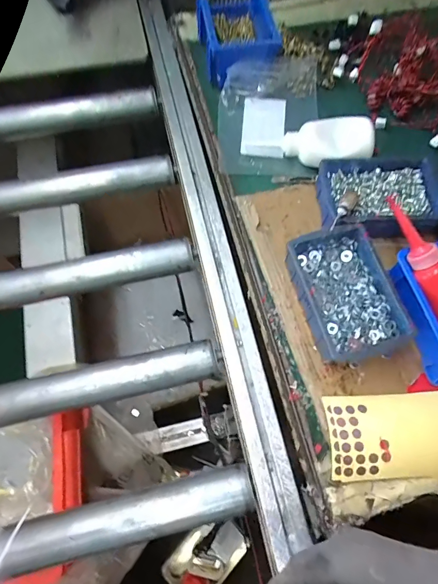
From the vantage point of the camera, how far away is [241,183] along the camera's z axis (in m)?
0.516

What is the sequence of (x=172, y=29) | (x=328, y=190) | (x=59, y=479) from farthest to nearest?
(x=172, y=29), (x=59, y=479), (x=328, y=190)

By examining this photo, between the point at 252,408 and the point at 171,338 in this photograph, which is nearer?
the point at 252,408

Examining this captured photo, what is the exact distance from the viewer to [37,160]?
2.668 feet

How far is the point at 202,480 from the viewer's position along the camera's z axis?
0.413 meters

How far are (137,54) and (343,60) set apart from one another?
348mm

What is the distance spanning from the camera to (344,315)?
40.9cm

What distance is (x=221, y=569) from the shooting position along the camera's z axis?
77.1cm

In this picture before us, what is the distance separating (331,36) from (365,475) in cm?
69.1

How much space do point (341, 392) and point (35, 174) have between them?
78.8 cm

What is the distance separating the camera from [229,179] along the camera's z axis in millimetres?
505

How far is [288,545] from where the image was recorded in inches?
15.07

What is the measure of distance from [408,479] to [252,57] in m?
0.558

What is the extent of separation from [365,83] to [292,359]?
441 millimetres

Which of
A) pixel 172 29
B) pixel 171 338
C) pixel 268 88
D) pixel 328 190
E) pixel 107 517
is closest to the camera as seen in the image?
pixel 107 517

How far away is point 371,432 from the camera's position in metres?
0.383

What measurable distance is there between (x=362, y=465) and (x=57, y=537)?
313 mm

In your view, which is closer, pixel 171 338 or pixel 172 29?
pixel 172 29

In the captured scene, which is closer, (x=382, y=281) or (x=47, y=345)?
(x=382, y=281)

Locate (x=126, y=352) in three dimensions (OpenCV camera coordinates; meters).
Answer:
(-0.260, 0.171, 1.060)

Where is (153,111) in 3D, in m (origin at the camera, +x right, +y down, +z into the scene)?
(-0.111, -0.305, 0.626)

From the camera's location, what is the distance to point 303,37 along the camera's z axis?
616 mm

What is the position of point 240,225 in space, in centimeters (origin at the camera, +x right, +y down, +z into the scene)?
(2.9, -8.7, 48.9)
